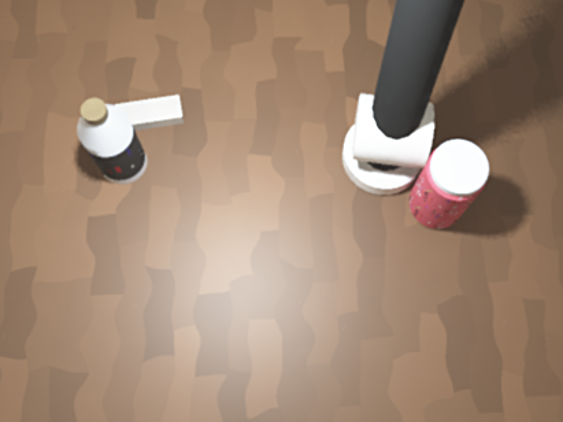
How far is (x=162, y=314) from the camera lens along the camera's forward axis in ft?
3.037

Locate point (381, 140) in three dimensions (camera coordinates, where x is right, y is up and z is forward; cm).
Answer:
(12.7, 9.0, 86.5)

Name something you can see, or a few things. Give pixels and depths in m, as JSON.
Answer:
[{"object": "bottle", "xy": [111, 141], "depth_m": 0.863}, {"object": "jar", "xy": [448, 184], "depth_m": 0.823}, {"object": "block", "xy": [154, 113], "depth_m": 0.991}]

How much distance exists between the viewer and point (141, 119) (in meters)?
0.988

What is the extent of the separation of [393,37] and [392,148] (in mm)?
180

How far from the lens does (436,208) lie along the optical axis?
885 mm

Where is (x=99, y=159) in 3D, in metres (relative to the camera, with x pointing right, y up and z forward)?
(-0.233, 0.066, 0.899)

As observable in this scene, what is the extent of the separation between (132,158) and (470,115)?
1.627ft

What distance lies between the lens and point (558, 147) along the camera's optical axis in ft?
3.287

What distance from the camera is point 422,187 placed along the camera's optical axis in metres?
0.879

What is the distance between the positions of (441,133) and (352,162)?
6.13 inches

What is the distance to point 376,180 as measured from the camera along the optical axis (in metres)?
0.947

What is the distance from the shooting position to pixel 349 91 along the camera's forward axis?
1.028 m

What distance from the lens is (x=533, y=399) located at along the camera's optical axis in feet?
2.924

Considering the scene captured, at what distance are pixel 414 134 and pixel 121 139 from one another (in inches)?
14.46
